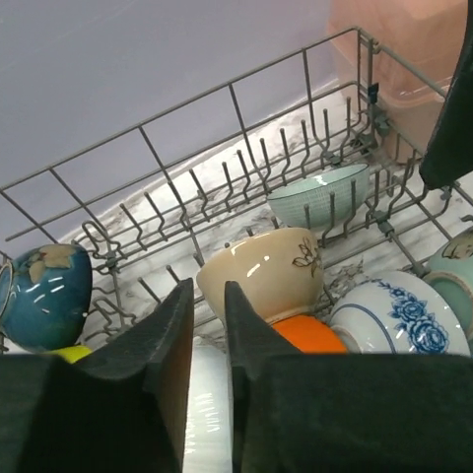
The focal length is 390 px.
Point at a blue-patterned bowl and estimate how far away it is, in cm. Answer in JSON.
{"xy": [42, 291], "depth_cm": 37.3}
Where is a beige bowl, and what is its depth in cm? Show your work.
Location: (275, 265)
Endpoints: (204, 295), (320, 263)
Size in pixels = sqrt((320 - 204)**2 + (295 - 263)**2) = 120 px
Actual size ~ 10.1 cm
Depth = focal length * actual size / size in pixels = 390 * 10.1 / 120 = 32.8 cm
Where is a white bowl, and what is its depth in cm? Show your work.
Location: (391, 314)
Endpoints: (332, 310), (454, 313)
Size in pixels = sqrt((454 - 332)**2 + (313 - 310)**2) = 122 px
Actual size ~ 8.3 cm
Depth = focal length * actual size / size in pixels = 390 * 8.3 / 122 = 26.5 cm
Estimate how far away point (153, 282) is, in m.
0.505
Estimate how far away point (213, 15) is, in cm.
48.5
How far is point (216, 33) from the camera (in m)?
0.500
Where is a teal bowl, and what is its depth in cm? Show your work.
Location: (288, 201)
Endpoints: (277, 216), (368, 186)
Size in pixels = sqrt((368 - 277)**2 + (216 - 186)**2) = 96 px
Actual size ~ 9.6 cm
Depth = focal length * actual size / size in pixels = 390 * 9.6 / 96 = 39.0 cm
